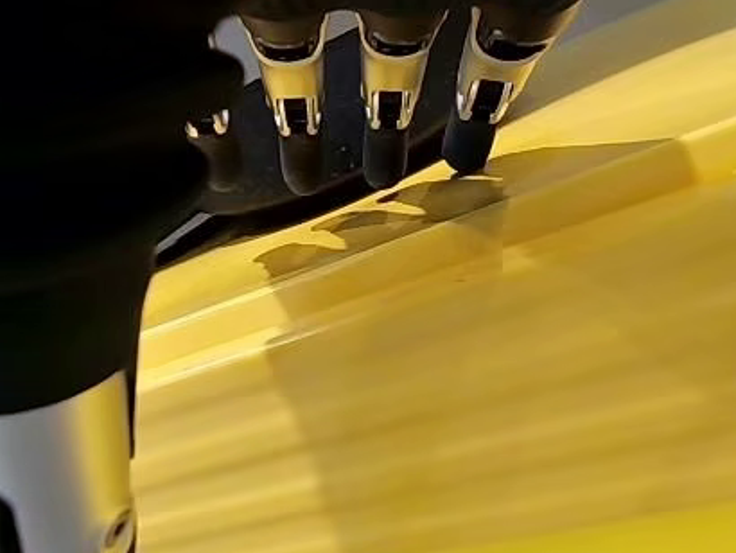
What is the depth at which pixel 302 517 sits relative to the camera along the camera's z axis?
0.12 metres

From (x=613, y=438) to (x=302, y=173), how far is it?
11.6cm

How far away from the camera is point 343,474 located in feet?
0.38

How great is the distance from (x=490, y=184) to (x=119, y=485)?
9.3 cm

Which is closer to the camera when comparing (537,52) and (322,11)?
(322,11)

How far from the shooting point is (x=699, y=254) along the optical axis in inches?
2.68

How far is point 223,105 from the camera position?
60 millimetres

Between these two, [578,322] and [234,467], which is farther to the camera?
[234,467]

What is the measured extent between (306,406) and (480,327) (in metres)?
0.04

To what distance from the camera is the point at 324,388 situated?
0.11 meters

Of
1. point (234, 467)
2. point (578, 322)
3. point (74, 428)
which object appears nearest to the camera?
point (74, 428)

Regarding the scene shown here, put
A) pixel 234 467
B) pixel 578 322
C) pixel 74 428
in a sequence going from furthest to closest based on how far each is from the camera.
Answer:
1. pixel 234 467
2. pixel 578 322
3. pixel 74 428

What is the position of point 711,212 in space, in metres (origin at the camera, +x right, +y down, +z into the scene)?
(0.040, -0.007, 0.067)

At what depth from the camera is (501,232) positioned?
101 mm

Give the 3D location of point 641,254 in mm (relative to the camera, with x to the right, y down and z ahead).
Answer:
(33, -3, 69)

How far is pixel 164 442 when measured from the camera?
123 mm

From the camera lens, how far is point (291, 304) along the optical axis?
11.7cm

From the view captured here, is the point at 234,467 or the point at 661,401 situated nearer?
the point at 661,401

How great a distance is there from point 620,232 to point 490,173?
0.08 metres

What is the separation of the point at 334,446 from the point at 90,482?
2.12 inches

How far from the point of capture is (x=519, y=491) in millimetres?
109

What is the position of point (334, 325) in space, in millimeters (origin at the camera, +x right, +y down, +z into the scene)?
(-6, 9, 107)

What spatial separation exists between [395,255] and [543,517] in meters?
0.06
